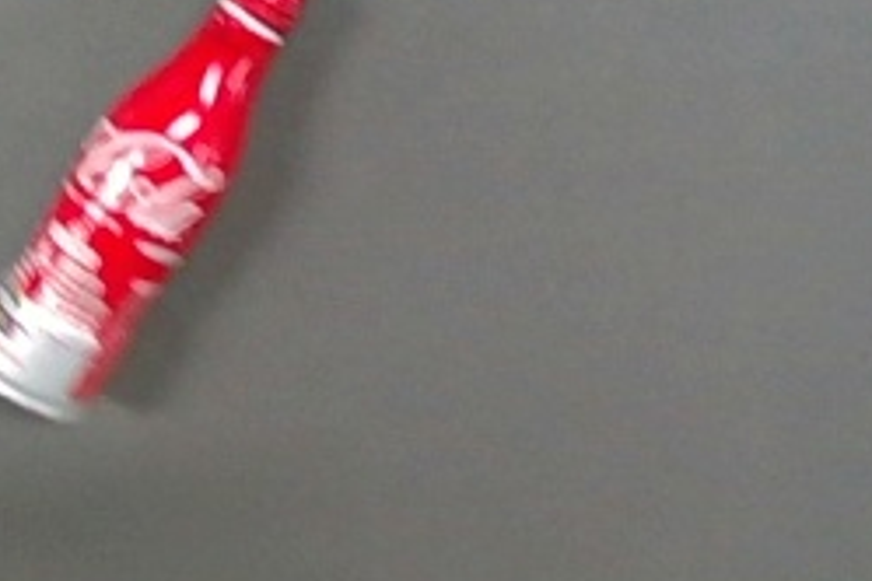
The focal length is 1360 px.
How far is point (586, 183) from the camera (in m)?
0.534
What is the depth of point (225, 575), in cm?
56.3
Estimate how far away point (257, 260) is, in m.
0.540
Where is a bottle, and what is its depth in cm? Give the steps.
Pixel: (155, 166)
Edge pixels: (81, 146), (205, 225)
Size in the image = sqrt((205 - 81)^2 + (225 - 146)^2) = 147 px
Actual size: about 5.3 cm
Distance = focal length * actual size / size in the image = 1360 * 5.3 / 147 = 49.0 cm
